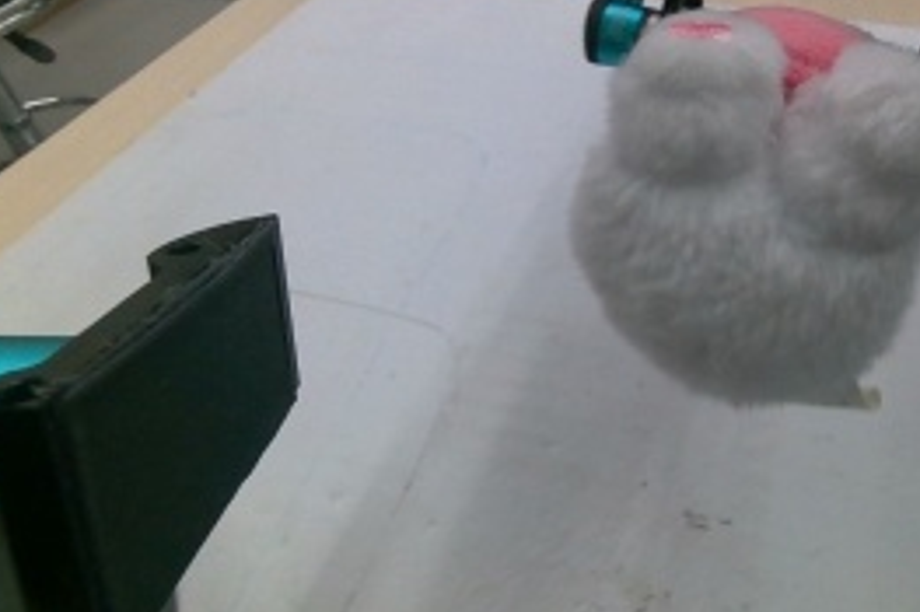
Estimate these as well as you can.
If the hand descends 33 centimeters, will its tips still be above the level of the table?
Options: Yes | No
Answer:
No
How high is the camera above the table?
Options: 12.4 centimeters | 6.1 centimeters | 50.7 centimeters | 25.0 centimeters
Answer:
25.0 centimeters
